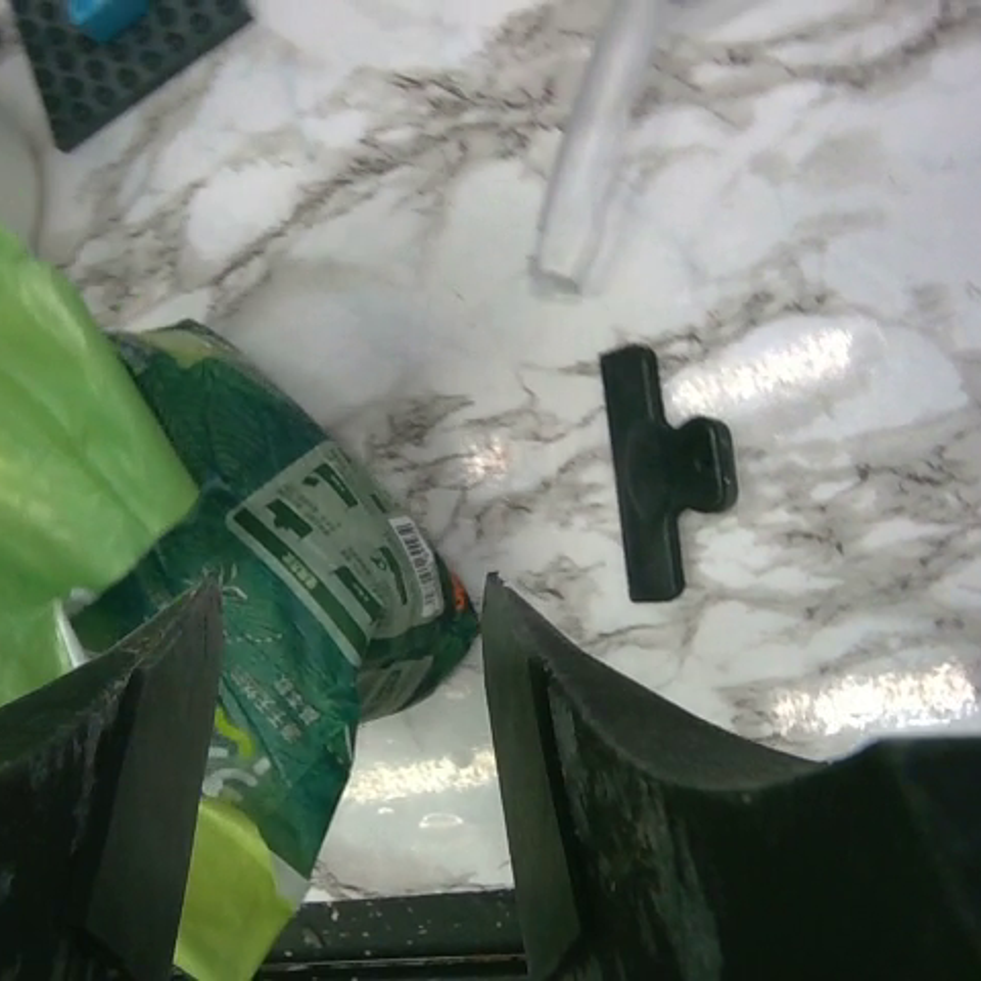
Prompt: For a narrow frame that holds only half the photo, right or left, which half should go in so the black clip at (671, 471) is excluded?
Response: Left

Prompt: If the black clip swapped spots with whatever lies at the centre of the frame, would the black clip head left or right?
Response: Left

